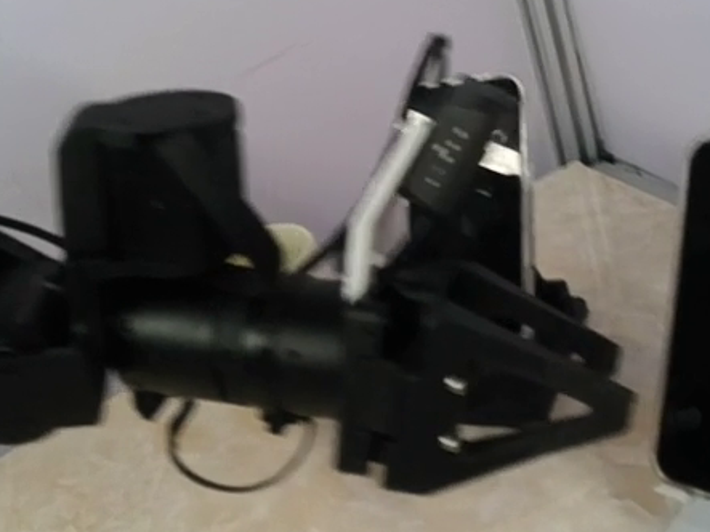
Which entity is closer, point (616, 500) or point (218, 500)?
point (616, 500)

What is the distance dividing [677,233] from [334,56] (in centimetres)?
39.2

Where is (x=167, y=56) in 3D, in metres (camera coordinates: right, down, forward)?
(-0.140, -0.156, 0.597)

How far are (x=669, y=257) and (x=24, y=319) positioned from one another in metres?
0.416

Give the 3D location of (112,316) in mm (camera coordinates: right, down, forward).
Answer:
(-94, 19, 311)

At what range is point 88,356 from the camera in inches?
11.82

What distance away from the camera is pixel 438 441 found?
0.270m

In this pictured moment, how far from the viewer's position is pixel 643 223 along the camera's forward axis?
58.3 centimetres

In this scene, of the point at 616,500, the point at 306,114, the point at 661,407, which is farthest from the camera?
the point at 306,114

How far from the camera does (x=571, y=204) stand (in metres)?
0.642

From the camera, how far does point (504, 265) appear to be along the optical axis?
43.0cm

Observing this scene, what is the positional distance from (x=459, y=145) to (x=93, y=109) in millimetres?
138

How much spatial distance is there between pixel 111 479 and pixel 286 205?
261 millimetres

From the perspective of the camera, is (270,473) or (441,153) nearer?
(441,153)

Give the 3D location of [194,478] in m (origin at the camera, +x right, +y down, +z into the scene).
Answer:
(-0.102, 0.133, 0.503)

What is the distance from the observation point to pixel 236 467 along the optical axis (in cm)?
50.4

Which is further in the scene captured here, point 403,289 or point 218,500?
point 218,500

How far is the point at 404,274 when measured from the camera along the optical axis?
0.295m

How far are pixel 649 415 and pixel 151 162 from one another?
0.965 feet

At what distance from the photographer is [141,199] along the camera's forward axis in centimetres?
28.7

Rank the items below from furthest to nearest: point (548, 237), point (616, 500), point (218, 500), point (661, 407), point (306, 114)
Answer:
point (306, 114)
point (548, 237)
point (218, 500)
point (616, 500)
point (661, 407)

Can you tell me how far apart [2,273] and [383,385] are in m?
0.166

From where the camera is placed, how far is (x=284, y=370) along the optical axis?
0.294m
